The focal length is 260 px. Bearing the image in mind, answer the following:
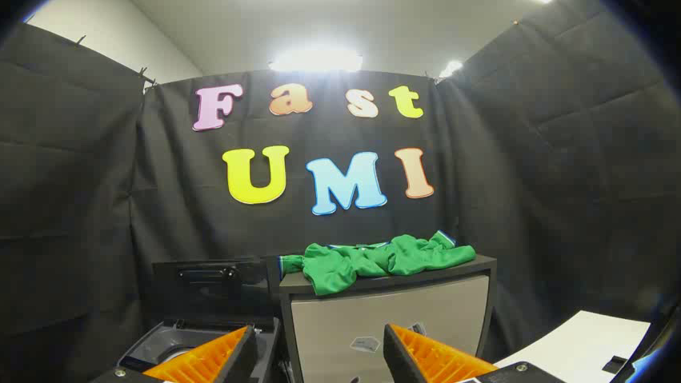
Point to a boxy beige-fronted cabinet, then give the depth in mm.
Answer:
(334,354), 366 mm

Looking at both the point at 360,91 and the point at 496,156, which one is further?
the point at 360,91

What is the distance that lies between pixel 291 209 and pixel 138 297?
869 mm

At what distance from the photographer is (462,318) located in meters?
0.39

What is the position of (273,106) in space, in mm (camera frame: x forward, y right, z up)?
(1293, -344, 523)

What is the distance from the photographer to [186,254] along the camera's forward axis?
0.99 m

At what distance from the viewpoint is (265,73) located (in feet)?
4.38

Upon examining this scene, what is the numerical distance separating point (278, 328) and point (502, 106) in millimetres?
1365

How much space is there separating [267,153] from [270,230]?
43.1 cm

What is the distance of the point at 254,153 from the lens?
121.4 centimetres

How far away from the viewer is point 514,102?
0.94 metres

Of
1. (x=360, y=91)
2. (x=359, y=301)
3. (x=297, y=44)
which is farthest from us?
(x=297, y=44)

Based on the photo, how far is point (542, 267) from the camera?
2.585 feet

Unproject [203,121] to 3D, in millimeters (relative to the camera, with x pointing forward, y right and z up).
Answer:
(1165, -681, 432)

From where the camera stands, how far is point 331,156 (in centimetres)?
127.8

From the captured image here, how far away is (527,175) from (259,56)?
273.5 cm

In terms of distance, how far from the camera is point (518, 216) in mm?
942

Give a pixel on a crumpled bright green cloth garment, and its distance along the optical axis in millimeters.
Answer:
(378, 260), 431 millimeters

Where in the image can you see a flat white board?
(586, 358)

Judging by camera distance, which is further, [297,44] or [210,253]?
[297,44]
